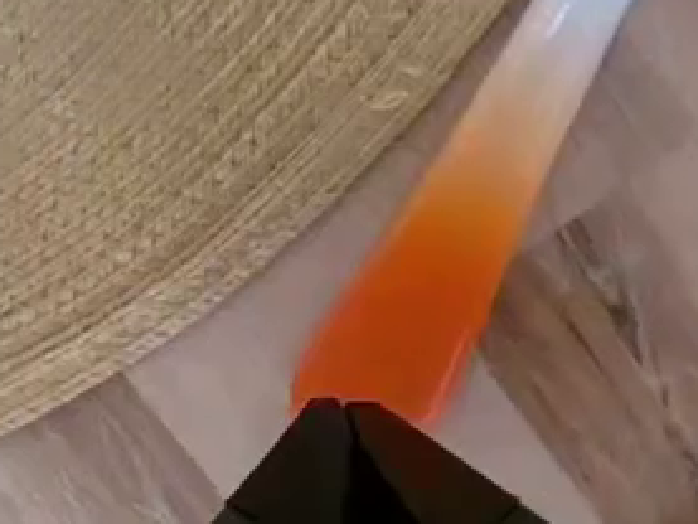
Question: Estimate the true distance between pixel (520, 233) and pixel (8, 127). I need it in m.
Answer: 0.080

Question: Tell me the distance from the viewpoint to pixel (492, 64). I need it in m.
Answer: 0.119

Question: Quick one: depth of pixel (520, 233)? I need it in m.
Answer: 0.121

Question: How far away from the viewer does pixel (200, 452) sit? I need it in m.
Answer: 0.132

